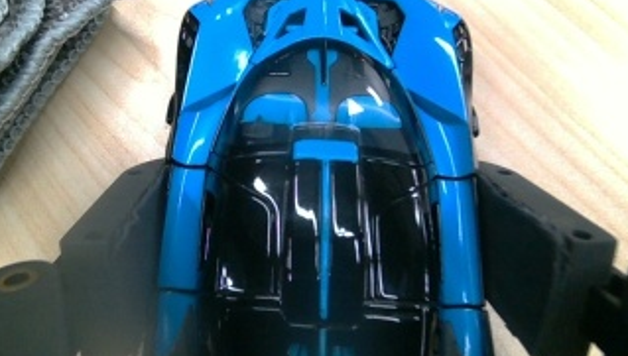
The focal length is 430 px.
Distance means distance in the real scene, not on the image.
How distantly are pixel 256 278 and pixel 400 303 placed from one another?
0.025 metres

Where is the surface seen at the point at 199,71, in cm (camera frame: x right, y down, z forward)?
(-2.2, -2.1, 8.0)

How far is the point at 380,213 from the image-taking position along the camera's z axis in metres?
0.077

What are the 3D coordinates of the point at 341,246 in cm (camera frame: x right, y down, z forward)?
(0.4, 1.2, 7.3)

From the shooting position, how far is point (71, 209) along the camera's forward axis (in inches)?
4.11

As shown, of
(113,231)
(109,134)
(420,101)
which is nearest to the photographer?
(113,231)

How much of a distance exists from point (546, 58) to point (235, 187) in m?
0.102

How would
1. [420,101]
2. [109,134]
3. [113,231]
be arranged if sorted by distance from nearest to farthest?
[113,231] < [420,101] < [109,134]

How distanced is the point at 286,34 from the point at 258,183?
0.030 meters

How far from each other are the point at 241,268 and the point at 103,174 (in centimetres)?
5.6

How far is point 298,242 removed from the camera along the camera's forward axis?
0.240 feet

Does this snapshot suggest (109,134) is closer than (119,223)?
No

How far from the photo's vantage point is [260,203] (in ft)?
0.250

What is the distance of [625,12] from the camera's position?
13.5cm

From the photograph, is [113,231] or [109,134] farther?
[109,134]

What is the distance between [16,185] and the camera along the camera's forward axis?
105 mm

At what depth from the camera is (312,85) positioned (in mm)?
81

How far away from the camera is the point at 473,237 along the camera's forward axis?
0.079 meters

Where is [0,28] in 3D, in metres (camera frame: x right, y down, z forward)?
(-0.083, -0.040, 0.104)

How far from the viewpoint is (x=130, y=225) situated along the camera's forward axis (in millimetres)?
64

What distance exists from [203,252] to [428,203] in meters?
0.041

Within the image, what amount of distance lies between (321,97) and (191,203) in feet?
0.102

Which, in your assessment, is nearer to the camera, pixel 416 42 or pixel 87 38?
pixel 416 42
